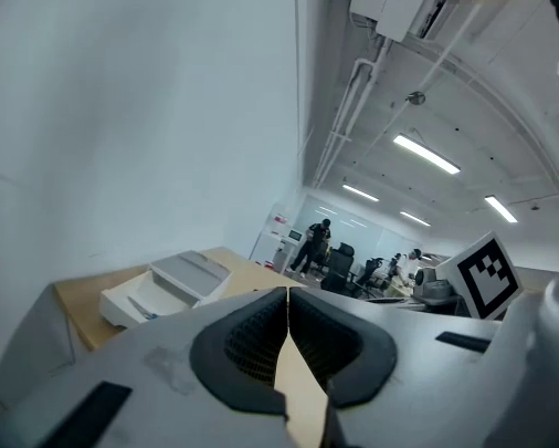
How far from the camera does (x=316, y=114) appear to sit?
223.0 cm

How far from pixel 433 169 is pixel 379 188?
175.7cm

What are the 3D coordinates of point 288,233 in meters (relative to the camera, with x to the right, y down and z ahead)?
(0.195, 0.210, 3.468)

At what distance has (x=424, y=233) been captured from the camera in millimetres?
4295

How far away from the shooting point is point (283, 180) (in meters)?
2.150

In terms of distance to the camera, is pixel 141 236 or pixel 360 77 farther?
pixel 360 77

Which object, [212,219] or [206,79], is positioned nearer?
[206,79]

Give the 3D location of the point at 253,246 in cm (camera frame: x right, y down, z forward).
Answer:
(-33.8, 29.1, 216.8)

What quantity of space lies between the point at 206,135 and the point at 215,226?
532 millimetres

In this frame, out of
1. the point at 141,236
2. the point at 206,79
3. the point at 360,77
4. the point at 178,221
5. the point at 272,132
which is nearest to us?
the point at 206,79

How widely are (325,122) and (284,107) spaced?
2373 millimetres

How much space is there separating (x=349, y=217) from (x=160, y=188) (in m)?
4.955

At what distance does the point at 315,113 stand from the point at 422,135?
2120 mm

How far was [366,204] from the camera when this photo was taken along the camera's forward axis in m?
4.698

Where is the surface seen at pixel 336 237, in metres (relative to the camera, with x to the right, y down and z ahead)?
(1.670, 0.408, 4.772)

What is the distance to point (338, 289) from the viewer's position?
2320mm

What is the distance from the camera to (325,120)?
2.806m

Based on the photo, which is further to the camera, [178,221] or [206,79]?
[178,221]

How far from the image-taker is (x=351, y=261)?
2.489 m

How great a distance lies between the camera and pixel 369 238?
4637mm

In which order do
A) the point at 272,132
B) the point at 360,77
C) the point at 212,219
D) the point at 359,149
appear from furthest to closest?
the point at 359,149 > the point at 360,77 > the point at 272,132 > the point at 212,219

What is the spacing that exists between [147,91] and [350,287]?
9.700 feet

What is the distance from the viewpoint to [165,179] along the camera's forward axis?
0.440 metres
